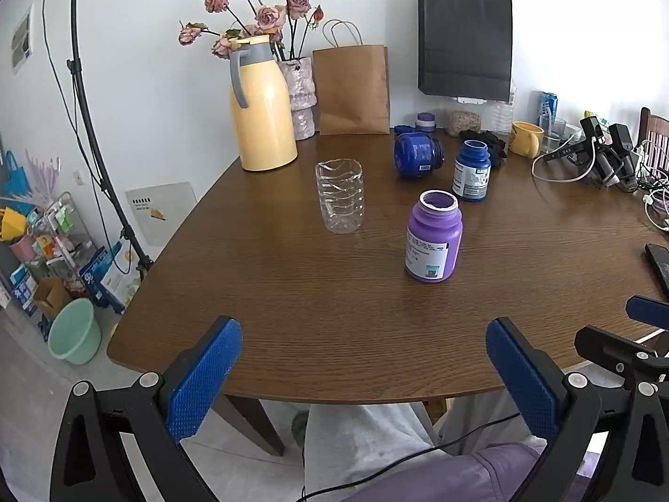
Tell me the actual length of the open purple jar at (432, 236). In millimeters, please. 105 millimeters
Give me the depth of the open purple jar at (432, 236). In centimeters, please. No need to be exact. 29 centimeters
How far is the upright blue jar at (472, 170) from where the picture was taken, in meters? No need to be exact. 0.44 meters
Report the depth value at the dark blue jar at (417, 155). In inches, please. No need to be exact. 20 inches
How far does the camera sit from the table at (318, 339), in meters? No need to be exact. 0.27 meters
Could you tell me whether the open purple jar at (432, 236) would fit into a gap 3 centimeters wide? no
